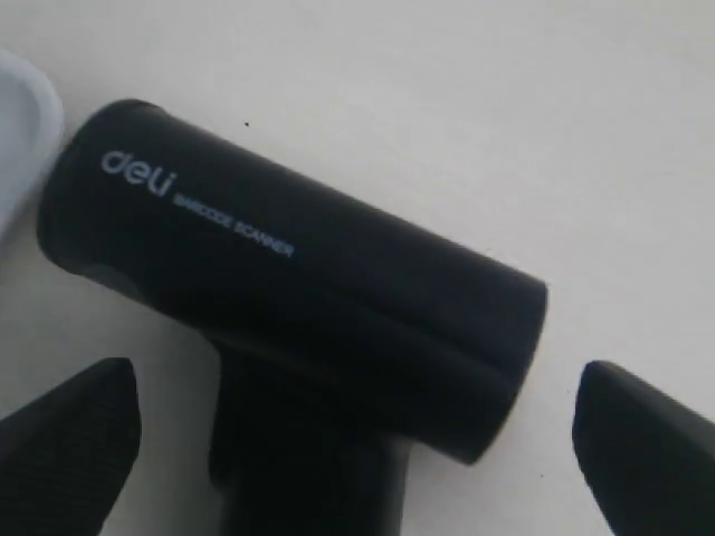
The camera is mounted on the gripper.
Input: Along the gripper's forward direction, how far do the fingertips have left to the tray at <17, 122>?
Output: 112 millimeters
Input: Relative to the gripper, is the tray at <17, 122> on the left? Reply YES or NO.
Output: YES
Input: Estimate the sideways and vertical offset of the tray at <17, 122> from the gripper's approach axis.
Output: left 125 millimeters / up 43 millimeters
